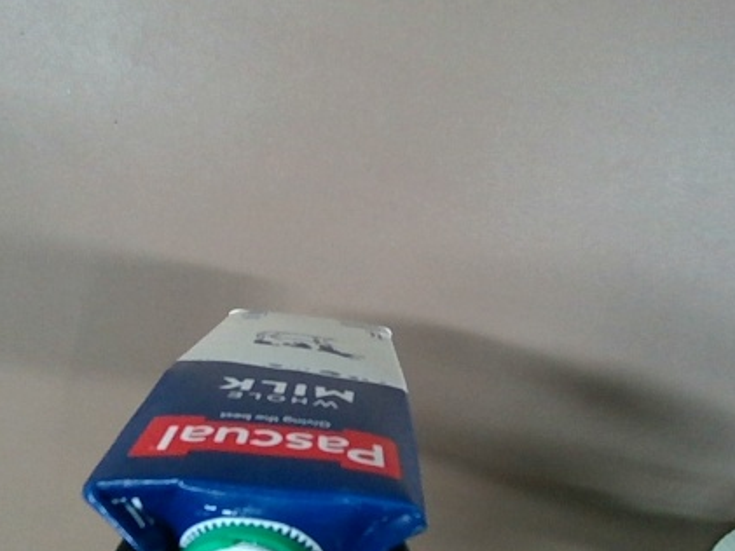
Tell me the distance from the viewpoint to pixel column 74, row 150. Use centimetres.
Maybe 41.4 centimeters.
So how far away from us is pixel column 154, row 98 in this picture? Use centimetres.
The depth is 41.1 centimeters.
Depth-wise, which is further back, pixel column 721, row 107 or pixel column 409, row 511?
That would be pixel column 721, row 107.
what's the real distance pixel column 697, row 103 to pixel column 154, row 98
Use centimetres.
Roughly 32.3 centimeters in a straight line.
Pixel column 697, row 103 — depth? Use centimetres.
41.8 centimeters.
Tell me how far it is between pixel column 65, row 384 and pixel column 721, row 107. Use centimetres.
About 44.6 centimeters, straight-line.
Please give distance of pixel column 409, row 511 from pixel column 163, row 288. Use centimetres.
Estimated: 33.5 centimeters.
